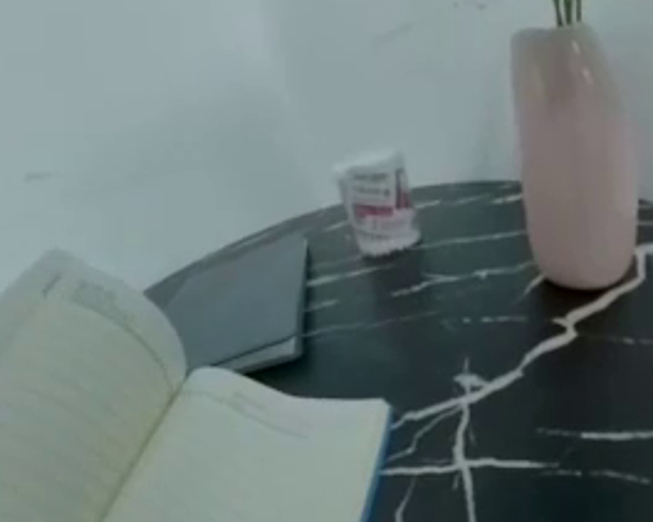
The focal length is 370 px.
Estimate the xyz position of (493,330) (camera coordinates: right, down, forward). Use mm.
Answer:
(85, 31, 187)

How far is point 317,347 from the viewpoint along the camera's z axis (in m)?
0.224

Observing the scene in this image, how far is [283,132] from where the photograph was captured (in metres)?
0.676

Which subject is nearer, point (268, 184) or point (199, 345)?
point (199, 345)

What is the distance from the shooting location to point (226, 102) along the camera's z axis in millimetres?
622

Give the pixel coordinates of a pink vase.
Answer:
(572,159)

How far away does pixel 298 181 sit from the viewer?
696 millimetres

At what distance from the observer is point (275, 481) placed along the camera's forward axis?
0.128 m

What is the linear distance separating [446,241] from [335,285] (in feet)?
0.311

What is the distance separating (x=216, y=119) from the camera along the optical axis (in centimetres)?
61.5

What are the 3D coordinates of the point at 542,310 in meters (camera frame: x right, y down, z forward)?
(0.113, 0.019, 0.190)

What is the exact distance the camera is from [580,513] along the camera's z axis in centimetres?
9.0

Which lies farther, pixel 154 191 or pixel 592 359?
pixel 154 191

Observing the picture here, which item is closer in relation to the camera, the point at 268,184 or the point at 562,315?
the point at 562,315

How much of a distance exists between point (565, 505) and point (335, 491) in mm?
80

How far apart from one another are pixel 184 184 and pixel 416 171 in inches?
13.57

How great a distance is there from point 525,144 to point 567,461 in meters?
0.150

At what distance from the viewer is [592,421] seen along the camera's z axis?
120 mm
